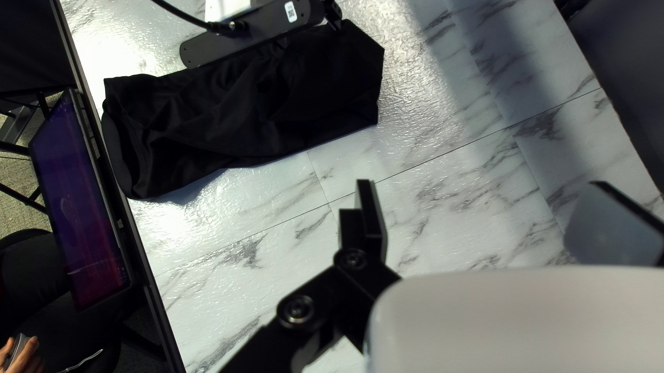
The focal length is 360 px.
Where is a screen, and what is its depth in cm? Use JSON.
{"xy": [76, 207], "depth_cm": 61.6}
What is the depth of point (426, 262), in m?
0.56
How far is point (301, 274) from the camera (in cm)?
57.0
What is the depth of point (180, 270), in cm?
58.5
